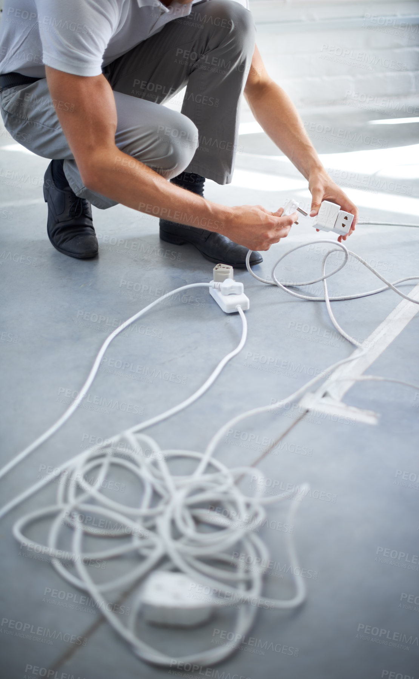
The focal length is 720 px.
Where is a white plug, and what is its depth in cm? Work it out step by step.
Pixel: (174, 600)
Opposite edges: (142, 591), (212, 612)
Span in the image = sqrt((212 - 142)^2 + (612 - 591)^2) = 73 px
Actual span ≈ 8.7 cm
Depth = focal length * actual span / span in the image = 720 * 8.7 / 73 = 85.8 cm
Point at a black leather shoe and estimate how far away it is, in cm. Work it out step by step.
Pixel: (208, 244)
Opposite edges: (159, 223), (259, 263)
Span in the image = sqrt((259 - 159)^2 + (263 - 223)^2) = 108 px
Actual span ≈ 22.7 cm
Depth = focal length * actual span / span in the image = 720 * 22.7 / 108 = 151.3 cm
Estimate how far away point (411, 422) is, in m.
1.080
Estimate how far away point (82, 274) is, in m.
1.483
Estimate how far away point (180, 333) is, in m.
1.285
